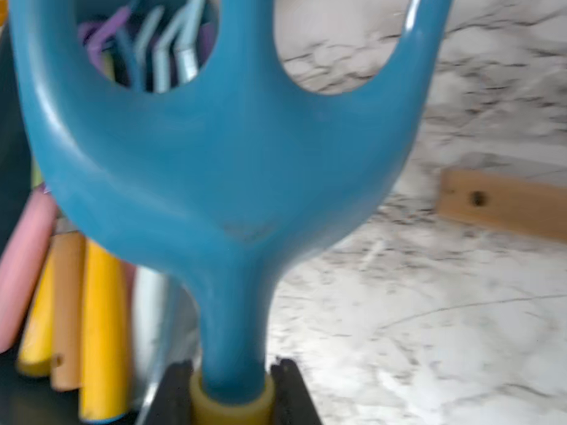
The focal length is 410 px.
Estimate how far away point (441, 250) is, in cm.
21.1
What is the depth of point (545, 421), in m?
0.18
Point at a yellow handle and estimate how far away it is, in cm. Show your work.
Pixel: (102, 310)
Edges: (82, 331), (127, 332)
Apparent size = √((127 - 82)² + (332 - 331)²) = 45 px
Real size ≈ 2.5 cm
Depth = focal length × real size / apparent size = 410 × 2.5 / 45 = 22.8 cm
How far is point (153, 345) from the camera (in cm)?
22.8
